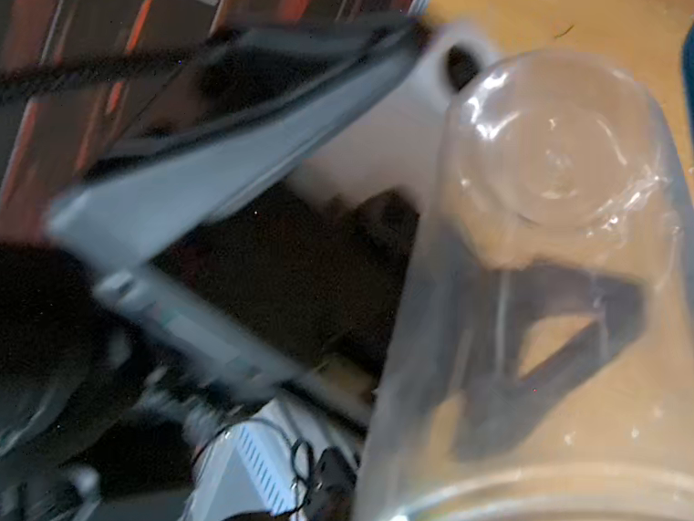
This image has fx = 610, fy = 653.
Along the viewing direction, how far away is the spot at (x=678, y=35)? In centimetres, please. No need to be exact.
About 37 cm.
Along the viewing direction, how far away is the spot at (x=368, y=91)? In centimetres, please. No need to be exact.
About 13 cm.
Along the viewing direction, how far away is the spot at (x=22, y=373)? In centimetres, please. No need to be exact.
About 22 cm.
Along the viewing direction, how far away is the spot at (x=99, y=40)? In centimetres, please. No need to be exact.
About 62 cm.
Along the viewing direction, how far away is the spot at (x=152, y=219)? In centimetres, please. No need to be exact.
About 16 cm.
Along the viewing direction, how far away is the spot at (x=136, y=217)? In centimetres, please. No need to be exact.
About 16 cm.
